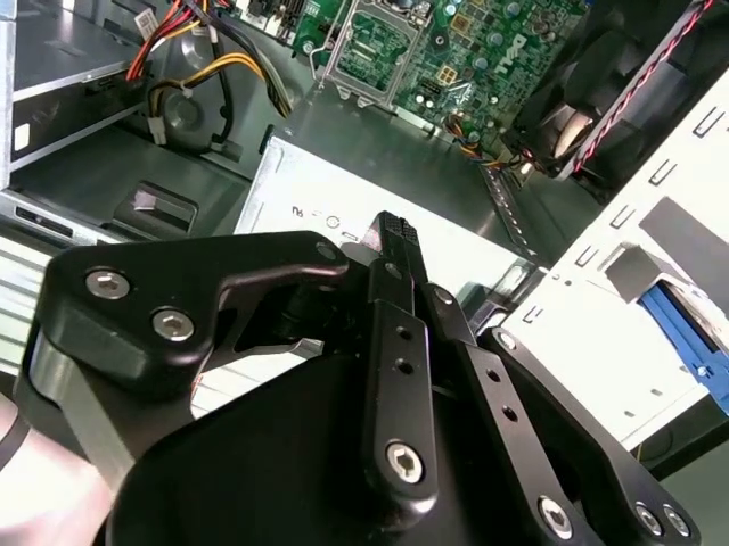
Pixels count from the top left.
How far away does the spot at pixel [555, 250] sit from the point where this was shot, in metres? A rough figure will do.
0.23
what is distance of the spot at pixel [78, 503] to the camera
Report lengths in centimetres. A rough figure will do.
38
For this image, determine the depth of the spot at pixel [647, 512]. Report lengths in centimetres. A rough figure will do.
8
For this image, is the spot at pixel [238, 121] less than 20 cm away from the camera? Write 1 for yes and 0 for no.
0
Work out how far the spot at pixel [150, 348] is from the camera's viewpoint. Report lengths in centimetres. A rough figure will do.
7
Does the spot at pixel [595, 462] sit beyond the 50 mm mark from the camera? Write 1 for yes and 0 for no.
1
